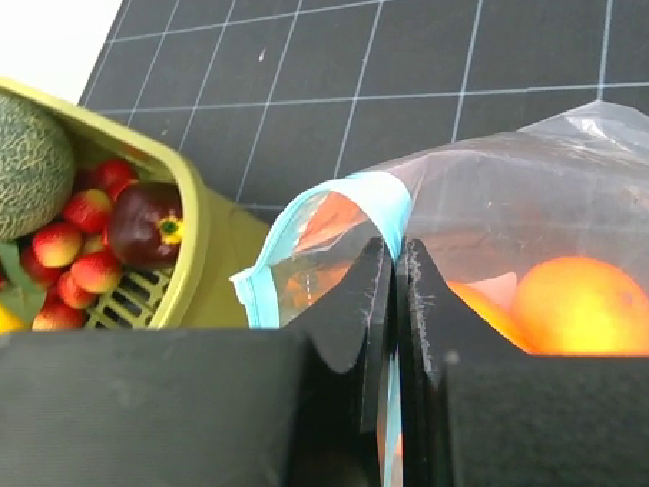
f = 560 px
<question>Please work out how wide the red fruit at x=56, y=242 is. Report lengths in centimeters.</question>
<answer>4.0 cm</answer>
<question>What is the depth value of the melon at x=9, y=156 in centimeters?</question>
<answer>42.3 cm</answer>
<question>Please give distance of the melon at x=9, y=156 from the red fruit at x=56, y=242. Report lengths in centimeters.</question>
<answer>8.8 cm</answer>
